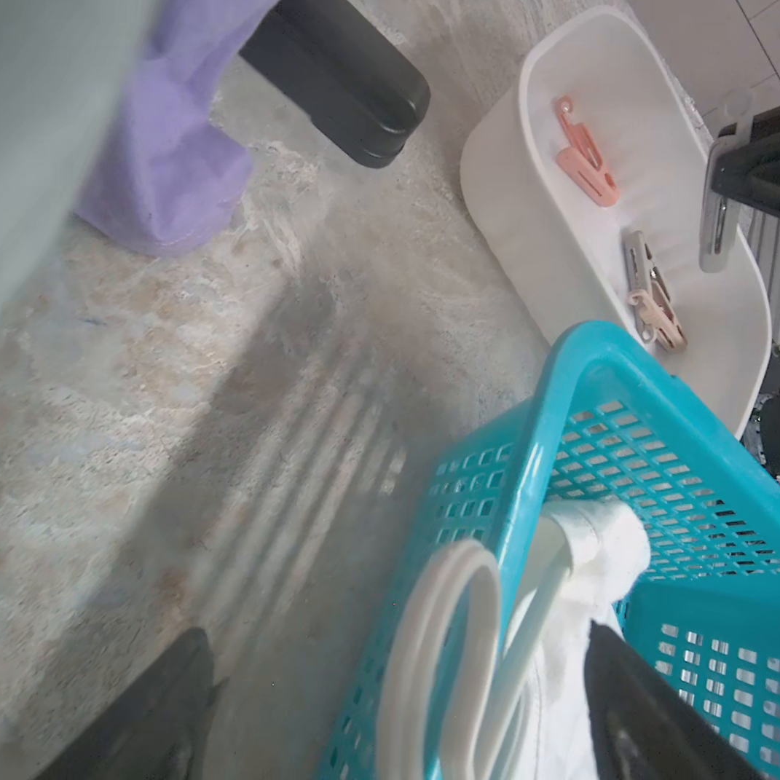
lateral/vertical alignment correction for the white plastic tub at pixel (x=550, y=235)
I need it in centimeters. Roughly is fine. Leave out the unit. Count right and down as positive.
(8, -3)
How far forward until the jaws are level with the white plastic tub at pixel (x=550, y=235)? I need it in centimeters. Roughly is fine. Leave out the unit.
19
